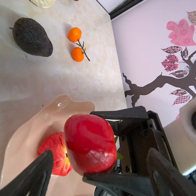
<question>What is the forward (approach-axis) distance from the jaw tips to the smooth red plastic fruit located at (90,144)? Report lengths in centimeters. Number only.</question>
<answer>0.6</answer>
